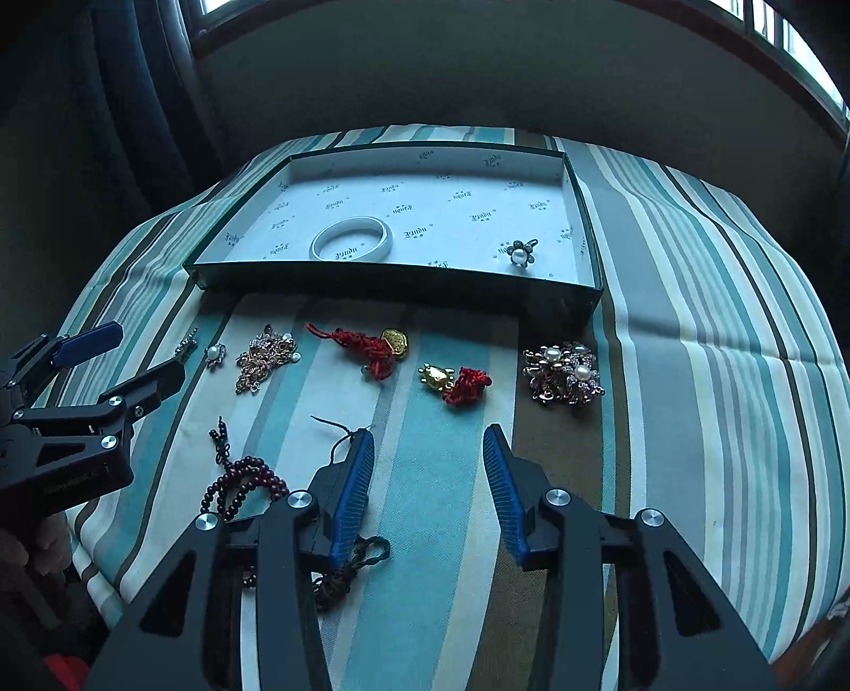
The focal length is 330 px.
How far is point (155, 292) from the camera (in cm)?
26.7
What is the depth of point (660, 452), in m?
0.142
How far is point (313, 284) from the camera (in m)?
0.213
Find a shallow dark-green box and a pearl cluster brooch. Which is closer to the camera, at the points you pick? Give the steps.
Shallow dark-green box: pixel (399, 282), depth ≈ 19.5 cm
Pearl cluster brooch: pixel (563, 375), depth ≈ 16.2 cm
Depths: 16.2 < 19.5
Answer: pearl cluster brooch
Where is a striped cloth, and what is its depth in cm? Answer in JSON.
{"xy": [691, 346], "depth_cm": 17.4}
